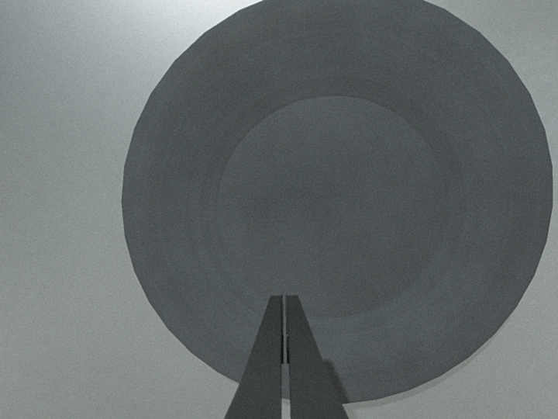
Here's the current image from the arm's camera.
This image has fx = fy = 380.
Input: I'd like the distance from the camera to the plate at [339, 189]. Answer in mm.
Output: 200 millimetres
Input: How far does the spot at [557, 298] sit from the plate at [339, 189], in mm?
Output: 141 millimetres
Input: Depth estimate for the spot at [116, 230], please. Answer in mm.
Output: 213 millimetres
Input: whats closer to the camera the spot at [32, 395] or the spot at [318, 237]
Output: the spot at [318, 237]
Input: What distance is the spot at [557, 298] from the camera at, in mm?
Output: 215 millimetres
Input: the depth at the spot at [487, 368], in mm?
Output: 227 millimetres
